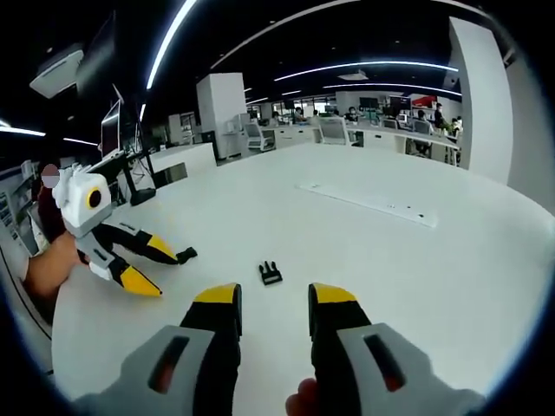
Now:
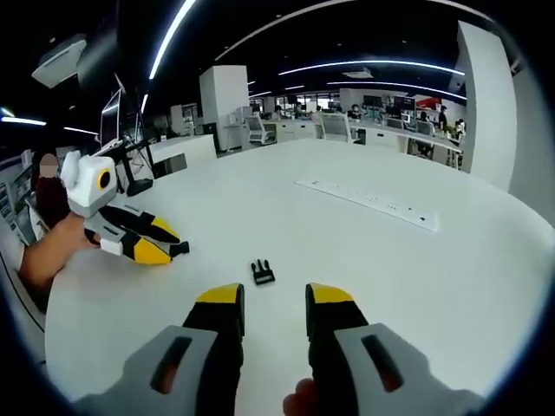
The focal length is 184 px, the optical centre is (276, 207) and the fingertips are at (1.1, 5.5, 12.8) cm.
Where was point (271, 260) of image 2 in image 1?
[277, 261]
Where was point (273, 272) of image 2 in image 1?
[280, 272]
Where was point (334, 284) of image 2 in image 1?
[337, 284]
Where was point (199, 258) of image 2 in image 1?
[203, 265]
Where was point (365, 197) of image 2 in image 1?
[365, 198]
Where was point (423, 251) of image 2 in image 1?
[423, 247]
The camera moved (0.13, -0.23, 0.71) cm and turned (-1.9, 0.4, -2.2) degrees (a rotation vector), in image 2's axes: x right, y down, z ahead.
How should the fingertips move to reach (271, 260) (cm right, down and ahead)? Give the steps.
Match in image 1: (277, 261)
Lens distortion: small
Without the rotation = (277, 261) rotated by (1.9, -0.4, 2.2) degrees = (274, 254)
Shift in y = 254 − 260 = -6 px, too small to triangulate
Estimated depth ≈ 20.1 cm
Right of the camera = (x − centre x) × depth ÷ focal length = (271 − 276) × 20.1 ÷ 184 = -0.5 cm
Down from the camera = (y − centre y) × depth ÷ focal length = (260 − 207) × 20.1 ÷ 184 = 5.8 cm
Offset = (right, down, depth) − fingertips = (-0.5, 5.8, 20.1) − (1.1, 5.5, 12.8) = (-1.6, 0.3, 7.3) cm
Would the fingertips close on that exact spot? no
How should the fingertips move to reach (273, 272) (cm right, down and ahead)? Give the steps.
Match in image 1: (280, 272)
Lens distortion: small
Without the rotation = (280, 272) rotated by (1.9, -0.4, 2.2) degrees = (276, 265)
Shift in y = 265 − 272 = -7 px, too small to triangulate
Estimated depth ≈ 18.5 cm
Right of the camera ≈ -0.3 cm
Down from the camera ≈ 6.8 cm
Offset = (right, down, depth) − fingertips = (-0.3, 6.8, 18.5) − (1.1, 5.5, 12.8) = (-1.4, 1.3, 5.7) cm
Would the fingertips close on that exact spot? no
